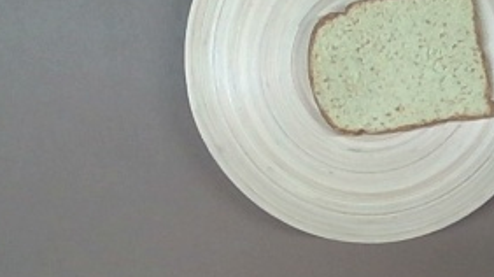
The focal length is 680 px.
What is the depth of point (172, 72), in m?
0.60
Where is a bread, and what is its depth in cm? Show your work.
Position in the image: (396, 60)
Edges: (310, 80), (481, 43)
Apparent size = √((481 − 310)² + (80 − 43)²) = 175 px
True size ≈ 14.2 cm
Depth = focal length × true size ÷ apparent size = 680 × 14.2 ÷ 175 = 55.2 cm
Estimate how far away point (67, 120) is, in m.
0.61
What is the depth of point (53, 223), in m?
0.63
